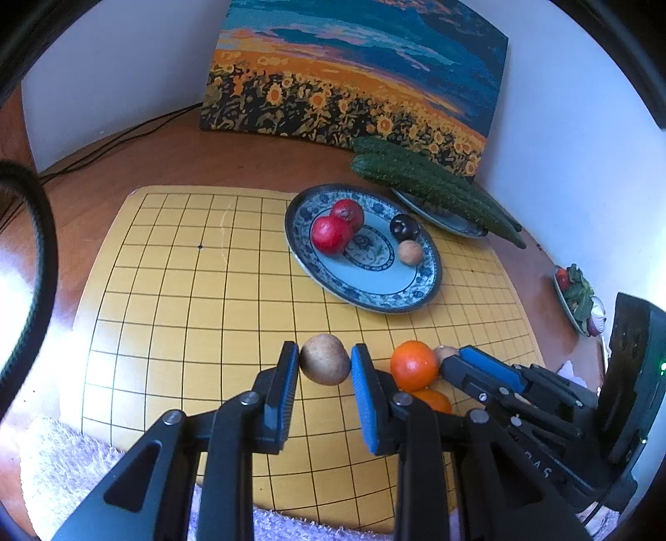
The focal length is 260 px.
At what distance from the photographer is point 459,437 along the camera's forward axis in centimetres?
6.2

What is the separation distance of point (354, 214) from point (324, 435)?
0.16 metres

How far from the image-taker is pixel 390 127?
33.7cm

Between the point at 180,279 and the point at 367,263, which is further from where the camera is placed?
the point at 367,263

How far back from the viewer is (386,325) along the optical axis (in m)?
0.19

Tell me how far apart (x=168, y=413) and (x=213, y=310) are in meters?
0.10

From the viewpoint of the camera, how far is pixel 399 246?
215mm

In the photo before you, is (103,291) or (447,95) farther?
(447,95)

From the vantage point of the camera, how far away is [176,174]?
0.744 feet

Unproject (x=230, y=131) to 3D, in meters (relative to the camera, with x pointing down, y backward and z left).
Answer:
(-0.224, -0.308, 0.134)

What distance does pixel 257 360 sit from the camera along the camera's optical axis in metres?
0.14

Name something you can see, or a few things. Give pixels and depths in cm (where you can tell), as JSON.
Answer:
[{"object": "brown round fruit", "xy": [325, 359], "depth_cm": 11.4}, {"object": "yellow grid board", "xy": [187, 291], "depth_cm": 15.5}, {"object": "salad dish", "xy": [577, 296]}]

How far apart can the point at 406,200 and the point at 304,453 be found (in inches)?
10.26

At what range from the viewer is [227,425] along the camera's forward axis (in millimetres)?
63

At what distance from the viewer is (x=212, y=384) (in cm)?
12.9

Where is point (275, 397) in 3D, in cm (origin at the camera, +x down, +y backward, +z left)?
(3.8, -7.8, 1.6)

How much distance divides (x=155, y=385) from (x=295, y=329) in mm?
97
